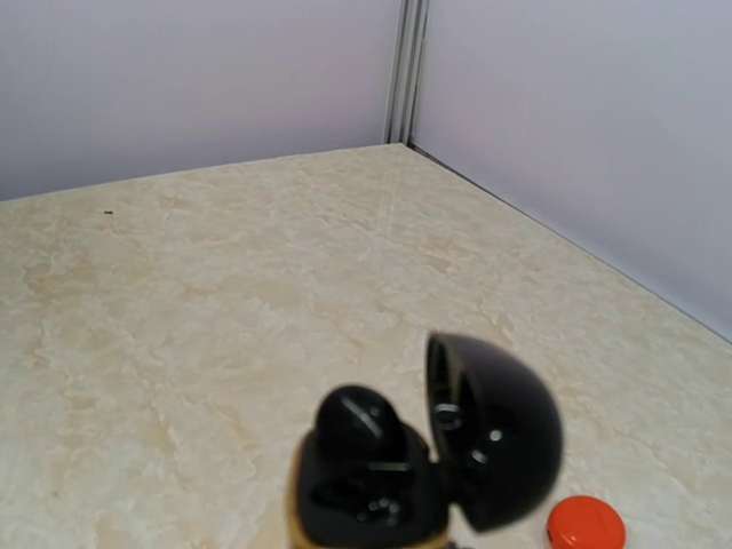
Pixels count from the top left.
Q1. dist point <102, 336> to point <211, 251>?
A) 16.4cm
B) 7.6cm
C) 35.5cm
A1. A

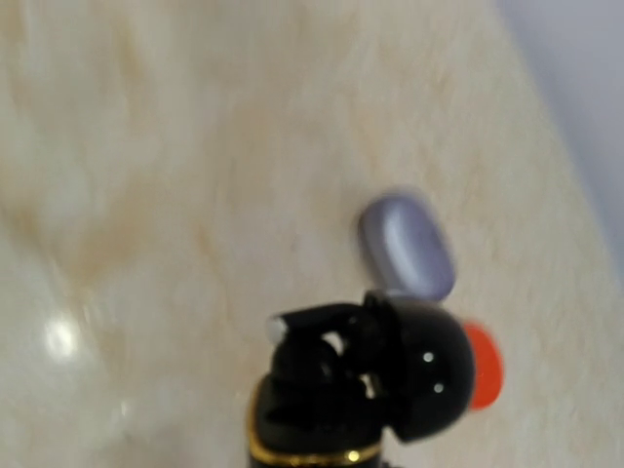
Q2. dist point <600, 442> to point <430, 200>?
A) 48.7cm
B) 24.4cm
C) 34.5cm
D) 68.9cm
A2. B

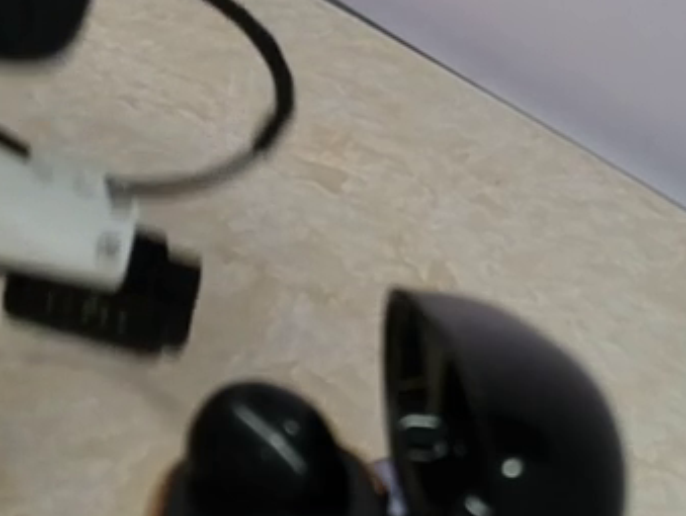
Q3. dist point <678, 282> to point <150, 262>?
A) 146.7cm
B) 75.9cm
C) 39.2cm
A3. C

